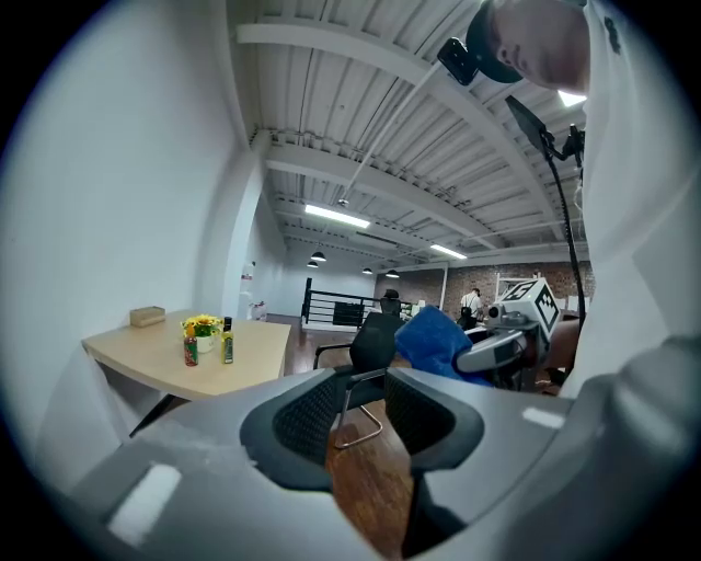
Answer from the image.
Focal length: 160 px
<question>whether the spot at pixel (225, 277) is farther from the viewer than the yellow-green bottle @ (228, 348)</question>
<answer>Yes.</answer>
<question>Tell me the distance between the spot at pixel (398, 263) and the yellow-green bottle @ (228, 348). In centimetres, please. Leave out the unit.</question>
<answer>548.6</answer>
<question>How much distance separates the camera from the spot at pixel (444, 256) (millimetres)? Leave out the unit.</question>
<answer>4979</answer>
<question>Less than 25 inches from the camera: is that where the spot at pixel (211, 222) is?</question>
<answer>No.</answer>
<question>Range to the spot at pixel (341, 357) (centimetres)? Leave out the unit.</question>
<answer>260.8</answer>
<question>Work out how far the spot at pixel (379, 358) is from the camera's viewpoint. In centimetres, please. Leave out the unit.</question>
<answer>113.4</answer>
